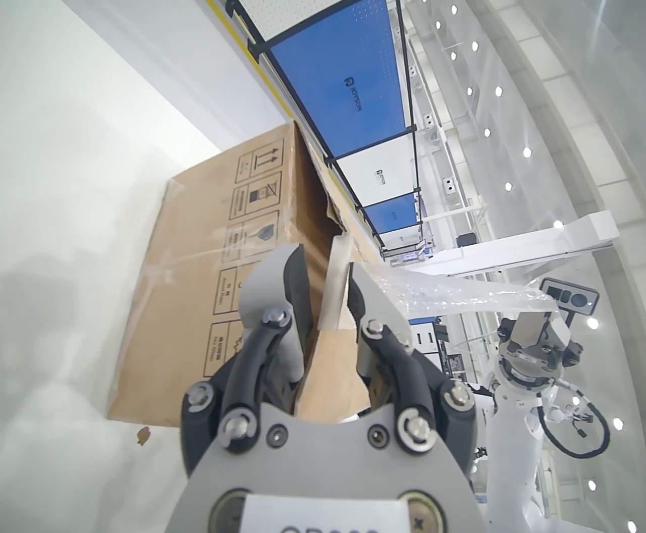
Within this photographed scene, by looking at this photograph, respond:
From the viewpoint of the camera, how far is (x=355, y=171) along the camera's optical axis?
3.356m

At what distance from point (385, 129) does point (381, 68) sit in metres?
0.720

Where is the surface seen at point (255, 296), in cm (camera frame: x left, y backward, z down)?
(2.8, -9.2, 1.1)

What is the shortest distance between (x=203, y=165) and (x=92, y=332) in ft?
0.569

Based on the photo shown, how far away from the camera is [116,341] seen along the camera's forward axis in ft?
0.606

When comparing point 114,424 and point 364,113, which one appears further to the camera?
point 364,113

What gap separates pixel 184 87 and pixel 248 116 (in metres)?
0.531

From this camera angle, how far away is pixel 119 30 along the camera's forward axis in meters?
0.794

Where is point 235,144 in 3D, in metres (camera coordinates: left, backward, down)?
(0.538, -1.363, -0.703)

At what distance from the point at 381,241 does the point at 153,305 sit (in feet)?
20.034

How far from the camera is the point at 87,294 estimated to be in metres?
0.175

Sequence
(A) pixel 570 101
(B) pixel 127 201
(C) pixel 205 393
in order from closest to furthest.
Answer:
(C) pixel 205 393 < (B) pixel 127 201 < (A) pixel 570 101

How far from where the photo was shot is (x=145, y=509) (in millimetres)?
174

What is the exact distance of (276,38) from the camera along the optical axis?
5.682ft

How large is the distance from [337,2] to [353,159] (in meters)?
1.645

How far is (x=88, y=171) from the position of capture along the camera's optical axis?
0.189 m

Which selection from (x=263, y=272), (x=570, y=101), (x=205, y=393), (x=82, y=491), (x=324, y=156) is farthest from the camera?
(x=570, y=101)

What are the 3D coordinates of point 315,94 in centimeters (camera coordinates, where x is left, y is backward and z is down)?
(12.6, -221.9, -161.9)

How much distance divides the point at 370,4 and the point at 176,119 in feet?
7.154

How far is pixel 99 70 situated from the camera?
0.203 m

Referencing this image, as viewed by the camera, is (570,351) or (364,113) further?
(364,113)

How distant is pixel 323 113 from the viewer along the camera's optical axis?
7.961 feet

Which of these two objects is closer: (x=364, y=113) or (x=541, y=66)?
(x=364, y=113)
